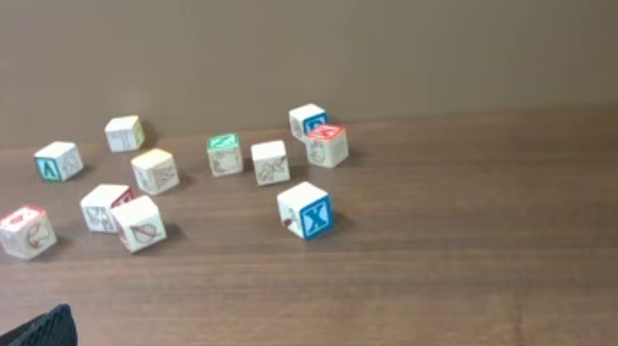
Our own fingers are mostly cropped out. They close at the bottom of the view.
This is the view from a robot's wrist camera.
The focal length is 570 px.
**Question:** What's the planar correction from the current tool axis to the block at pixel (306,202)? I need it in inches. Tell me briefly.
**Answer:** You'd move 1.5in to the left and 6.4in down.

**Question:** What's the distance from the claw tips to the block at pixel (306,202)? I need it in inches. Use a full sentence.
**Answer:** The straight-line distance between the gripper tips and the block at pixel (306,202) is 13.9in.

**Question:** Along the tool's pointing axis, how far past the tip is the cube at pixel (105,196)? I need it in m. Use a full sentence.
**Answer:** The forward distance from the fingertips along the approach axis to the cube at pixel (105,196) is 0.347m.

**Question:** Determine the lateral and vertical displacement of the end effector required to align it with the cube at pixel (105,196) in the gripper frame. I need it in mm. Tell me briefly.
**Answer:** Shift 214mm to the left and 181mm down.

